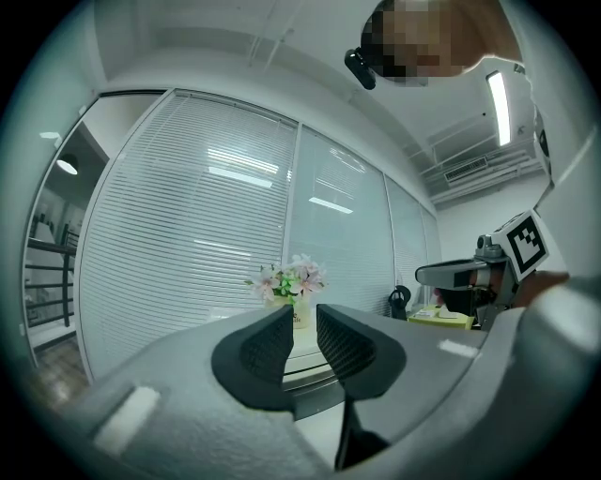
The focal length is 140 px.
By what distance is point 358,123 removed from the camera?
4.744 feet

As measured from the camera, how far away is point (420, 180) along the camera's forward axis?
2.155m

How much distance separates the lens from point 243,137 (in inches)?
30.05

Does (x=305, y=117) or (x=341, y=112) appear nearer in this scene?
(x=305, y=117)

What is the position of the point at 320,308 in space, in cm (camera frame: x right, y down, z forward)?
(1.4, 5.1, 9.5)

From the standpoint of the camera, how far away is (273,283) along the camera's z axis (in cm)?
29.8

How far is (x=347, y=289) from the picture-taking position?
2.929ft

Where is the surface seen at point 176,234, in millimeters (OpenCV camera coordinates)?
(-580, -14, 531)

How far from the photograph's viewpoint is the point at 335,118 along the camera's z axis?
1.245 meters

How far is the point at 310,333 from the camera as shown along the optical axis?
0.966ft

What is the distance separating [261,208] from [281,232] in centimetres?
16.6

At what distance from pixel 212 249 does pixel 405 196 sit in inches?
84.72

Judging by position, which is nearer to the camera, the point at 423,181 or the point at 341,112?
the point at 341,112

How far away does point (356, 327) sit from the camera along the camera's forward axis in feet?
0.209

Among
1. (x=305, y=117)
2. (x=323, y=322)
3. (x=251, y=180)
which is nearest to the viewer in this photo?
(x=323, y=322)

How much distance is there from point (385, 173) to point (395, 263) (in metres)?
1.029

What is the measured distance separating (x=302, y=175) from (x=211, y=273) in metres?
0.784

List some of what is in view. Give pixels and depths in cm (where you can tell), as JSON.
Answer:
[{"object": "flowers", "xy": [289, 280], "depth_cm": 28.9}, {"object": "oven", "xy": [307, 367]}]
